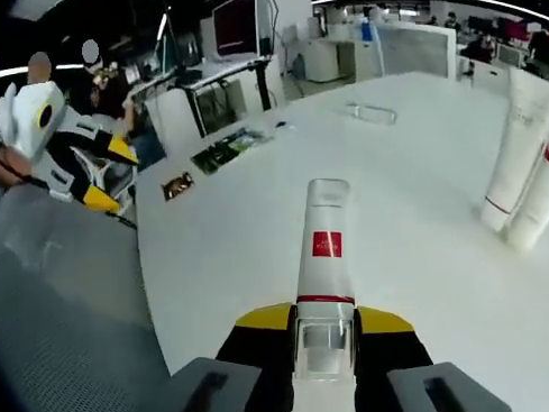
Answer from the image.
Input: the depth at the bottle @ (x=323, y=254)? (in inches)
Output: 4.5 in
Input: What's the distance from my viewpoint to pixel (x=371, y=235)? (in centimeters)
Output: 24.3 cm
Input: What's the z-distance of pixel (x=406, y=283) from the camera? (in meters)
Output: 0.190 m
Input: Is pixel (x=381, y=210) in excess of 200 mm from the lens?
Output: Yes
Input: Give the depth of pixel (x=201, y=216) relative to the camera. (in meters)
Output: 0.334 m
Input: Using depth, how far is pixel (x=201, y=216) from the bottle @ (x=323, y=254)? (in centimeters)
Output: 25.5 cm
